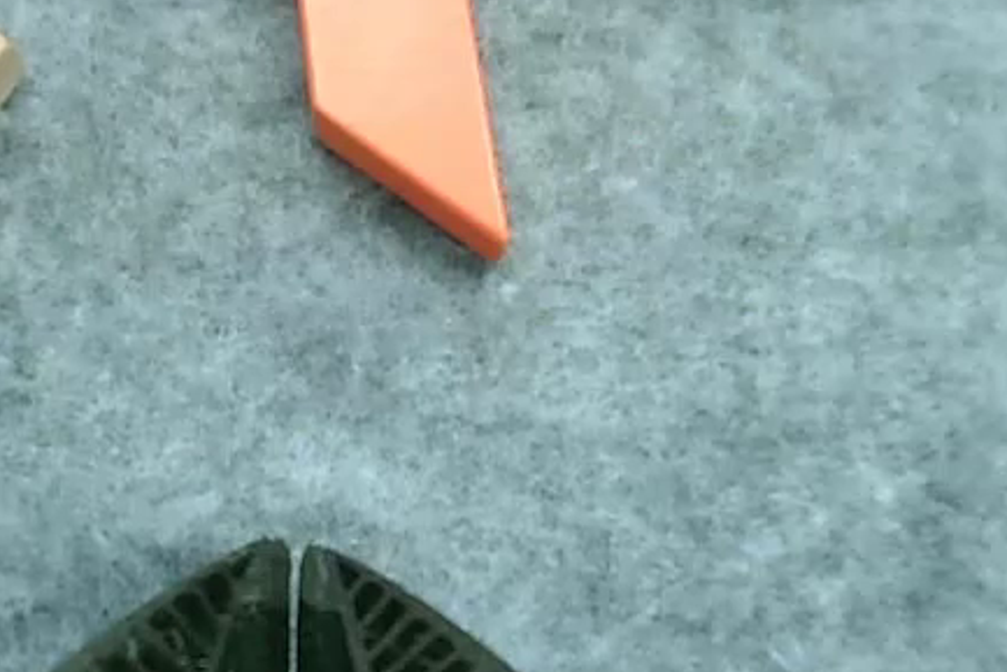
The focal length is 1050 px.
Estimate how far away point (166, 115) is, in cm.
16.2
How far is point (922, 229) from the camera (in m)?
0.15
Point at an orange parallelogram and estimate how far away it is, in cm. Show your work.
Pixel: (398, 43)
Edges: (303, 61), (475, 32)
Size in the image = sqrt((475 - 303)^2 + (61 - 32)^2) = 174 px
True size ≈ 2.6 cm
Distance from the camera = focal length * true size / size in the image = 1050 * 2.6 / 174 = 15.7 cm
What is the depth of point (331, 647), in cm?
11.2
